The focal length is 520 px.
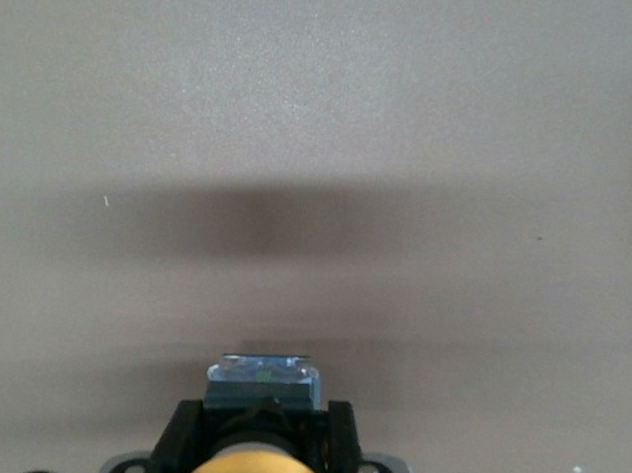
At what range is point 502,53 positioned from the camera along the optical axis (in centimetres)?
19.7

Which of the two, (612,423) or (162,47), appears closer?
(162,47)

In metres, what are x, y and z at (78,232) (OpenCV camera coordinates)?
(-0.094, -0.002, 0.200)

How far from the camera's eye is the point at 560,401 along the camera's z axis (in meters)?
0.221

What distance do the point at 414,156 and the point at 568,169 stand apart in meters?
0.062

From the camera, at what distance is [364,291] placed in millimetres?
209

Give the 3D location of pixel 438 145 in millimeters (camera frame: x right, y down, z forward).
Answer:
(47, -35, 201)

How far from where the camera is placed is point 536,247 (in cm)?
20.9

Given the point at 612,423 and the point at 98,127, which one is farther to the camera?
the point at 612,423

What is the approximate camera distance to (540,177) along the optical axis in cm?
20.5

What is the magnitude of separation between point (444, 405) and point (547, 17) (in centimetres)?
15.9

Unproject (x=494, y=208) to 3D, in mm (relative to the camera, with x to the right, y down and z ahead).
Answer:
(70, -11, 206)

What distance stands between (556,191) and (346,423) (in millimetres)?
129

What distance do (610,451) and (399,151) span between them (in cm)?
16.1

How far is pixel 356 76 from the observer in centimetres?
19.5

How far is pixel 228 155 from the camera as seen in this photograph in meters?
0.198

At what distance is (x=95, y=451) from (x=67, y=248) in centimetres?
8.8

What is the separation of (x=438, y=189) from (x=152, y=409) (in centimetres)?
14.8

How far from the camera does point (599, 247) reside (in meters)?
0.211

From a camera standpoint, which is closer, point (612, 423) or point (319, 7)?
point (319, 7)

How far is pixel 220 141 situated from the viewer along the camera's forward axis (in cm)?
19.7
